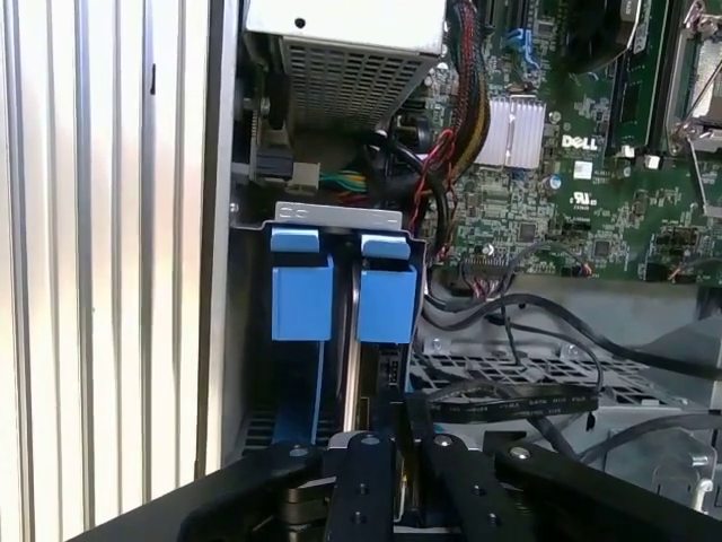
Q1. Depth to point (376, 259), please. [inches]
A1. Approximately 6.3 in.

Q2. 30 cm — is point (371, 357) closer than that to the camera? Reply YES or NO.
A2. YES.

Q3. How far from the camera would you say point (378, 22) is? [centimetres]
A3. Roughly 13.9 cm.

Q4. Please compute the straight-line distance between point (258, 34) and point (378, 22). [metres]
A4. ~0.037 m

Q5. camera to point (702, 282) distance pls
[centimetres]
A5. The camera is 32.8 cm from point (702, 282).

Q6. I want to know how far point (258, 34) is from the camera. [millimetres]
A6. I'd estimate 138 mm.

